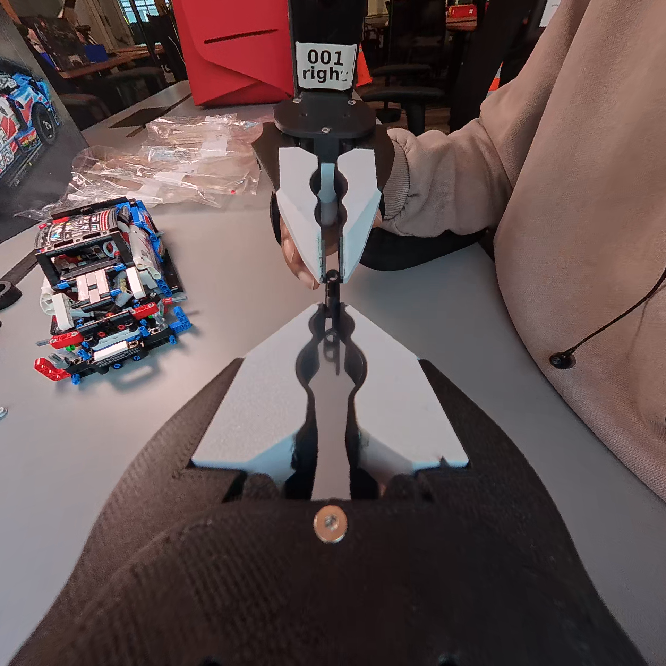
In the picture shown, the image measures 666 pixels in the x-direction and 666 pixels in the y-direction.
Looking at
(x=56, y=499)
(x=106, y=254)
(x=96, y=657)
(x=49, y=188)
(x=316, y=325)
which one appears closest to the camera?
(x=96, y=657)

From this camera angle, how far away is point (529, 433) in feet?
0.638

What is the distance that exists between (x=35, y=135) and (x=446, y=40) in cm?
447.8

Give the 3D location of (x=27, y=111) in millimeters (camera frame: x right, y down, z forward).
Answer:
(-468, -339, 428)

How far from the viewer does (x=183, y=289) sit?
0.325 m

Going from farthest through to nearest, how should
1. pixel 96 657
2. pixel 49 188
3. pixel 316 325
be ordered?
pixel 49 188 > pixel 316 325 > pixel 96 657

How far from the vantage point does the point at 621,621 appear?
13.4 centimetres

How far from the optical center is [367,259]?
0.327m

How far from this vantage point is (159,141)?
1.531ft

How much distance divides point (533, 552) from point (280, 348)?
0.270ft

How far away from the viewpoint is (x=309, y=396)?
8.1 cm

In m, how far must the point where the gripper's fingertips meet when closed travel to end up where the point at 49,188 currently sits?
0.615

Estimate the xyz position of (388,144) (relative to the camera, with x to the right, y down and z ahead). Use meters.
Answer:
(0.039, -0.130, 0.193)

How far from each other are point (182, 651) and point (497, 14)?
140.5 cm

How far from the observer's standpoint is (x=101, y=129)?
2.438ft

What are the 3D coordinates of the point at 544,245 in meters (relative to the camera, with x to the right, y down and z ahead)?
(0.175, -0.073, 0.231)

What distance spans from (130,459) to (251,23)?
0.991 m

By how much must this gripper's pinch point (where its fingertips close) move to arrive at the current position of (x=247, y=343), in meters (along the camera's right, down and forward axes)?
(-0.081, 0.024, 0.113)

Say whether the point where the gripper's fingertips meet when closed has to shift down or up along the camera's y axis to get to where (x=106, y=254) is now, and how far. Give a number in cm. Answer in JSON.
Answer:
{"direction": "up", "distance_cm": 6.9}

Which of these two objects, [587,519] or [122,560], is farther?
[587,519]

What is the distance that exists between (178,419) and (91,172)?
1.762ft

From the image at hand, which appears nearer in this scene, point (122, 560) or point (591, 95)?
point (122, 560)

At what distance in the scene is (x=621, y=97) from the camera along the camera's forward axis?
0.589 feet

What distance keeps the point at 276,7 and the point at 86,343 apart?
0.924m

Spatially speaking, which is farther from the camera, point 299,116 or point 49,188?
point 49,188

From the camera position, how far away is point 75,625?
0.041 m

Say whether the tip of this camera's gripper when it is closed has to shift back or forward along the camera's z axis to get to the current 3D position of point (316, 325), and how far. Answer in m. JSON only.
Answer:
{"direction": "back", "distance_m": 0.035}
